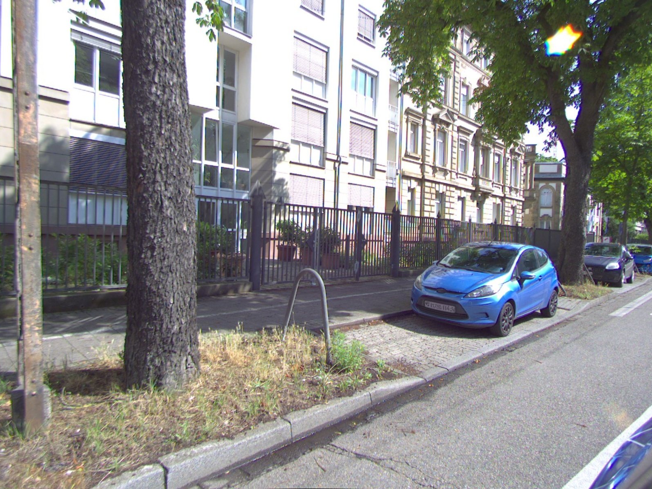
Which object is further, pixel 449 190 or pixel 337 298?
pixel 449 190

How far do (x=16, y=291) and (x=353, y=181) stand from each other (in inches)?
624

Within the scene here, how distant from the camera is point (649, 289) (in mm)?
13498

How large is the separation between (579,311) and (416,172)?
621 inches

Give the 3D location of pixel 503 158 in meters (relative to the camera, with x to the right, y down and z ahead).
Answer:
(14.31, -6.72, 33.03)

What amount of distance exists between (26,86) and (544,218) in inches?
1978

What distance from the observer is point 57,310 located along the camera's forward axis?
20.5 feet

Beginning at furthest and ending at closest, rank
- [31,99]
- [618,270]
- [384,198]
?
[384,198] > [618,270] > [31,99]

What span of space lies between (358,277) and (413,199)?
45.6ft

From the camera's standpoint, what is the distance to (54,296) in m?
6.20

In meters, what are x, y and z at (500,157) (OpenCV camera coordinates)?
(14.03, -6.74, 32.97)

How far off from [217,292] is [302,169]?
10377 millimetres

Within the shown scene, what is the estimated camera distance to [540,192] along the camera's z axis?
4517cm

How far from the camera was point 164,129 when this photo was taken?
3233 mm

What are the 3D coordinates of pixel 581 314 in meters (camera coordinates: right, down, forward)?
(5.46, 1.43, 8.82)

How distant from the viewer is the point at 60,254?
6.66m

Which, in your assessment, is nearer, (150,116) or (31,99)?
(31,99)

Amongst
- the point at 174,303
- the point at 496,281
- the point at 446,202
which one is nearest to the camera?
the point at 496,281

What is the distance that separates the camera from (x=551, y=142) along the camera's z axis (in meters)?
11.7

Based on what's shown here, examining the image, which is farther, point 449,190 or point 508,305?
point 449,190

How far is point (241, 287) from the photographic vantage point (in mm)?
8649

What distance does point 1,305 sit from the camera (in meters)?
5.73

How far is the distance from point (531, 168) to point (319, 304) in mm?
36603
